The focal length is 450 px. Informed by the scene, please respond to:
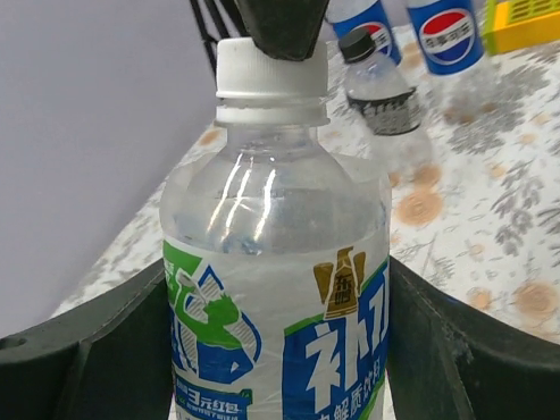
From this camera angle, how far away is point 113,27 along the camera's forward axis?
2.291 ft

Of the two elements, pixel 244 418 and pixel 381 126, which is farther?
pixel 381 126

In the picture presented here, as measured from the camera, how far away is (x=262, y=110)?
111 mm

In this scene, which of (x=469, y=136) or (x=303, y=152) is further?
(x=469, y=136)

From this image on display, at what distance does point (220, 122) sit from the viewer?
116 mm

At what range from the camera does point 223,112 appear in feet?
0.377

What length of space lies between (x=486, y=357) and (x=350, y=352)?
0.158ft

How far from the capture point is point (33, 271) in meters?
0.634

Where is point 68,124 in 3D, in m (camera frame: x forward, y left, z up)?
(0.659, 0.312, 0.127)

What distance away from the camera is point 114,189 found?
714 mm

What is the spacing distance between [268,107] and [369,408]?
8.5cm

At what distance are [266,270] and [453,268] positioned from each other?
12.02 inches

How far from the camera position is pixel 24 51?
2.001 ft

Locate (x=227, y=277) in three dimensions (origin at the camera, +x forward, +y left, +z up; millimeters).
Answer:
(101, 12, -15)

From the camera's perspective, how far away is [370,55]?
38.5cm

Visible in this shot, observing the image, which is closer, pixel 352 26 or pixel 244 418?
pixel 244 418

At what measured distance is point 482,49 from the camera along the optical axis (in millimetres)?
427

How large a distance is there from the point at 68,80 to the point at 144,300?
0.655 meters

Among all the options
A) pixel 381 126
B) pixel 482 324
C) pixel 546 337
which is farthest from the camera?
pixel 381 126

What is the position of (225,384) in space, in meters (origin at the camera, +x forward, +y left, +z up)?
(0.109, 0.013, -0.043)

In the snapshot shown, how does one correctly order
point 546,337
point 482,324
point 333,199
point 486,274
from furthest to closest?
point 486,274 → point 546,337 → point 333,199 → point 482,324

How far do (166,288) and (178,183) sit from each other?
2.8 cm

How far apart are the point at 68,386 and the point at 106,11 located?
74.4 cm
